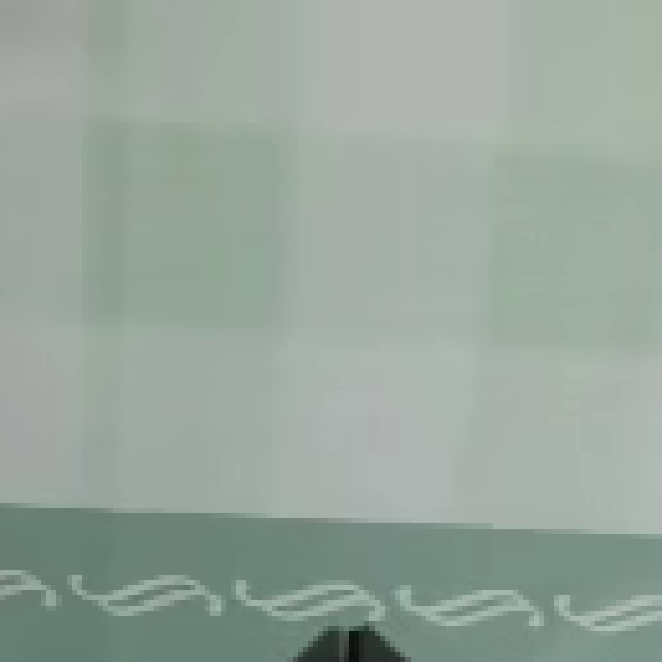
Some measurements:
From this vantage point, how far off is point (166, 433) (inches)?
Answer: 9.9
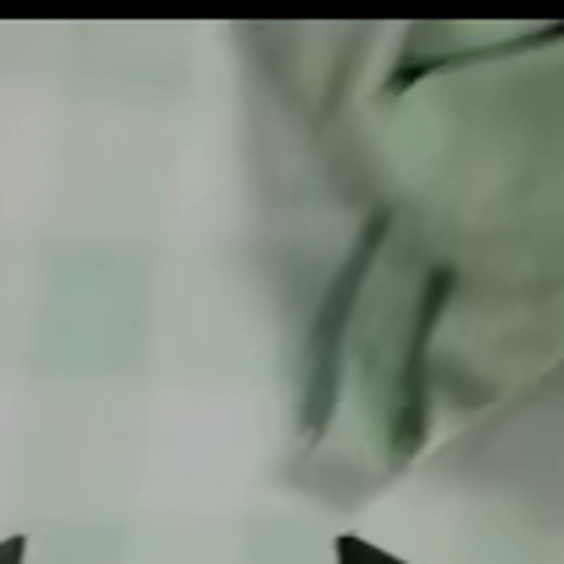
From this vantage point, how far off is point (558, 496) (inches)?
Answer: 13.2
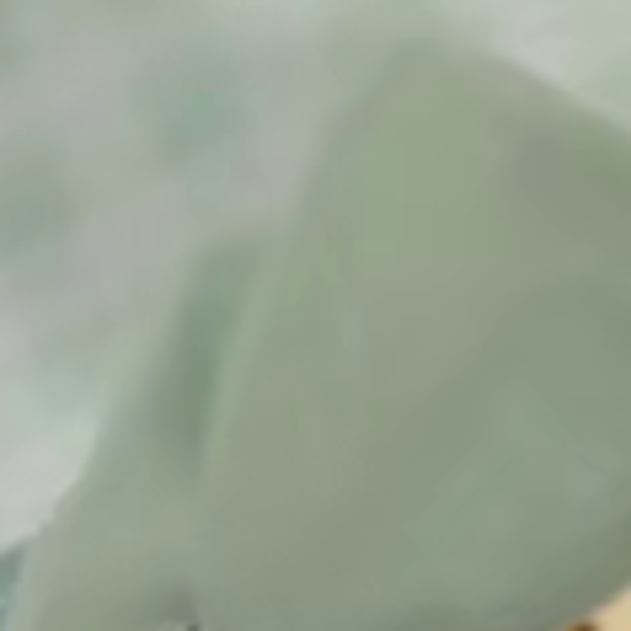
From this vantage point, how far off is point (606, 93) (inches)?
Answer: 19.9
